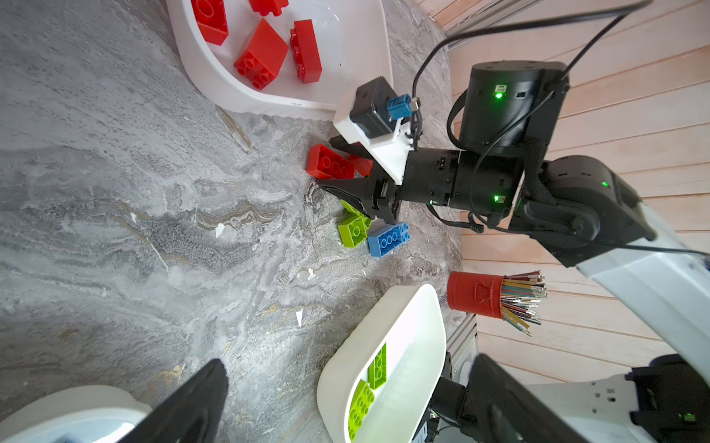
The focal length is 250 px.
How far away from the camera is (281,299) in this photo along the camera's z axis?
0.913 feet

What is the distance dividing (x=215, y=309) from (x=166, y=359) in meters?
0.05

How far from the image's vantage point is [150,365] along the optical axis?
19.5 centimetres

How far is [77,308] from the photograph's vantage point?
0.17 meters

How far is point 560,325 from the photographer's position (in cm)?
62.3

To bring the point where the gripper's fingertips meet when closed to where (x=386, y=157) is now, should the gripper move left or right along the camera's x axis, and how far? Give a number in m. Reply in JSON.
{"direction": "right", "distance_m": 0.038}

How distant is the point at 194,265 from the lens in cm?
21.8

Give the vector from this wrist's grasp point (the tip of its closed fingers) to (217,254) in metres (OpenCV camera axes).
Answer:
(-0.120, -0.029, 0.137)

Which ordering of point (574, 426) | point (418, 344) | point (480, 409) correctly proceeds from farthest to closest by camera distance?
1. point (418, 344)
2. point (574, 426)
3. point (480, 409)

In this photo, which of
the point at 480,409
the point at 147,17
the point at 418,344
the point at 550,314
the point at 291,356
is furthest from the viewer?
the point at 550,314

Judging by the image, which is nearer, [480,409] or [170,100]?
[480,409]

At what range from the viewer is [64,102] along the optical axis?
0.17 metres

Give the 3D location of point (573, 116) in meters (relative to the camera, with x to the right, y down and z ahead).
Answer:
(0.506, -0.236, 0.554)

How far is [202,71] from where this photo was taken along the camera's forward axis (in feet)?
0.60

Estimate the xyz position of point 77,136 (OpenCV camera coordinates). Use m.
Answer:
(-0.183, -0.060, 0.169)

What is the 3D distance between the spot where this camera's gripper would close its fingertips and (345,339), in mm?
276

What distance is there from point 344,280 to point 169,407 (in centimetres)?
28.6

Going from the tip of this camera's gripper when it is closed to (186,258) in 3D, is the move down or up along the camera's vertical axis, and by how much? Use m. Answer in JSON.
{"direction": "up", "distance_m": 0.027}

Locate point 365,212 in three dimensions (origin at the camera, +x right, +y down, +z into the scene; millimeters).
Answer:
(23, -19, 308)

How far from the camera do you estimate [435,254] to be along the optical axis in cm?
56.6

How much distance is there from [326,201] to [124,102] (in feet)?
0.68

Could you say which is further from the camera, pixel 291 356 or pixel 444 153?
pixel 291 356

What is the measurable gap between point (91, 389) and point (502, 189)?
1.140 ft

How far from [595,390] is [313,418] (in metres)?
0.36

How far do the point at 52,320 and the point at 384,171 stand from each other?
0.27 metres

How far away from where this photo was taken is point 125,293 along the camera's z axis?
18.5cm

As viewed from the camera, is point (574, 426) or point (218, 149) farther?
point (574, 426)
